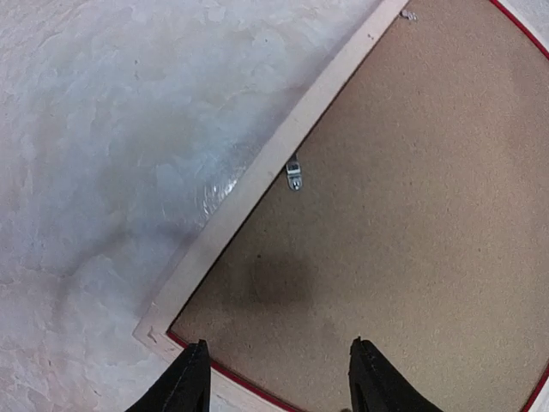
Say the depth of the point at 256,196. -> 16.9 cm
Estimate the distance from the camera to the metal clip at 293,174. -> 17.8 cm
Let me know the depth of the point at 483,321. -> 18.0 cm
